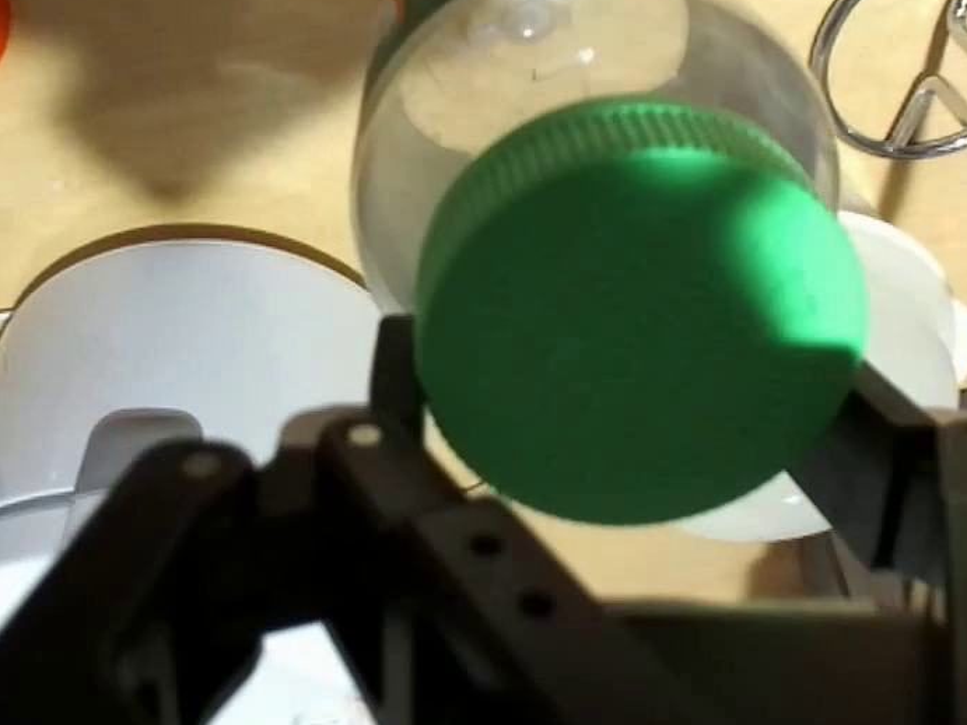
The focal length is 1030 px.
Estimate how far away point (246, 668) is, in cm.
11.9
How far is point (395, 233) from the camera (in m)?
0.162
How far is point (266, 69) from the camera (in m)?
0.538
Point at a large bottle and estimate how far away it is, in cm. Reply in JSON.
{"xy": [602, 242], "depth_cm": 12.3}
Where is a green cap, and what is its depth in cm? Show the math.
Pixel: (640, 345)
Opposite edges: (440, 425), (816, 199)
Size in the image = sqrt((816 - 440)^2 + (425 - 199)^2) = 439 px
Actual size: about 5.5 cm
Depth = focal length * actual size / size in the image = 1030 * 5.5 / 439 = 12.9 cm
